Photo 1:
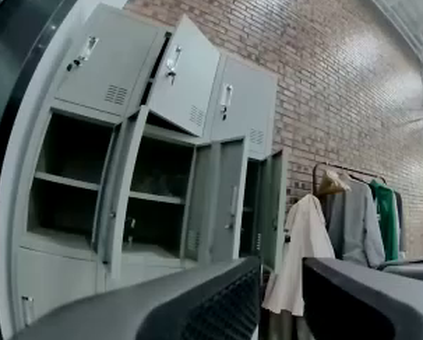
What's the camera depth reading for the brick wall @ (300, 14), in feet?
6.0 ft
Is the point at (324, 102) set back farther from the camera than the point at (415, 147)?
no
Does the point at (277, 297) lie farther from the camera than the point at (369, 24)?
no
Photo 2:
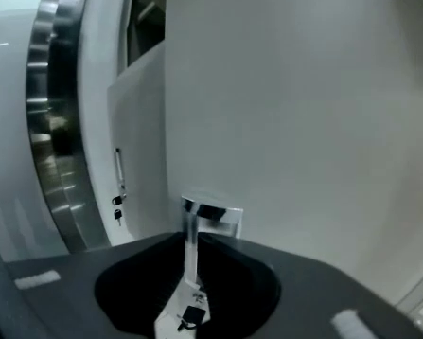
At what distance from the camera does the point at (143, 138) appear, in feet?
0.8 ft
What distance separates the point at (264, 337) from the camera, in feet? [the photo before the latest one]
3.9 ft
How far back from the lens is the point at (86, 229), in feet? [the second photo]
1.1 ft
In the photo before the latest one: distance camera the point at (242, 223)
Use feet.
3.1 ft
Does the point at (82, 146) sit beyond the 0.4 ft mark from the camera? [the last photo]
yes
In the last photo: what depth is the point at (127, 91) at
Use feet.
0.8 ft
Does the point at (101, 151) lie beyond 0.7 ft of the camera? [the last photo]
yes
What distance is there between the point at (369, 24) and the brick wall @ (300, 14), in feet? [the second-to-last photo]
6.7 ft
